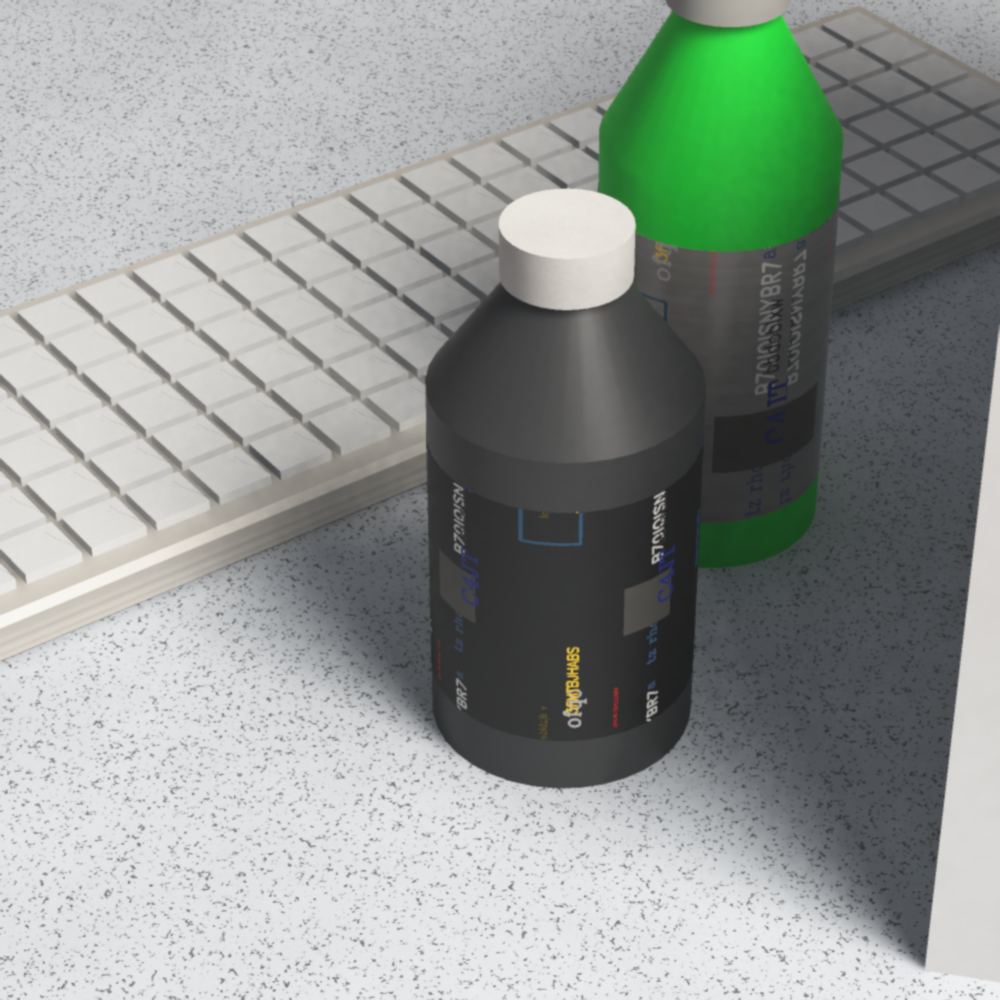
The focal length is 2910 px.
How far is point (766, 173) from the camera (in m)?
0.697
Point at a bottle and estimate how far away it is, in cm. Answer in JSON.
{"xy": [564, 508], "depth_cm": 64.5}
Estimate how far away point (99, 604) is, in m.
0.741
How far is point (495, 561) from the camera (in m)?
0.659
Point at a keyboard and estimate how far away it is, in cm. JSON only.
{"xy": [345, 319], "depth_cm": 83.6}
